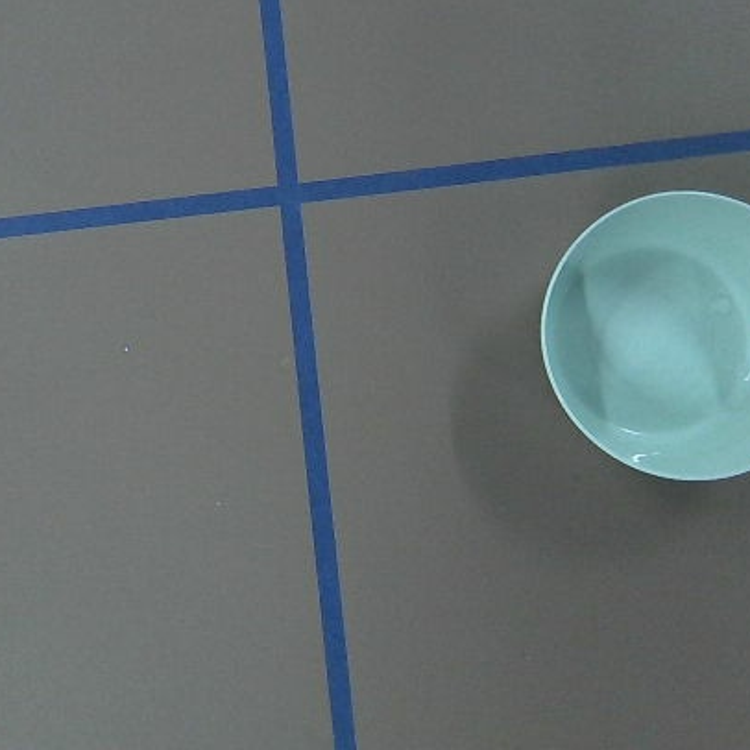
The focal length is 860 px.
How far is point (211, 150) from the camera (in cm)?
41.9
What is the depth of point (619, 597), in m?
0.390
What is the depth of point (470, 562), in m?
0.396
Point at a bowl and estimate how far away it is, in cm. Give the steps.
Position in the image: (689, 326)
Endpoints: (689, 193), (689, 479)
Span in the image = 479 − 193 = 286 px
Actual span ≈ 12.6 cm
Depth = focal length × actual span / span in the image = 860 × 12.6 / 286 = 37.9 cm
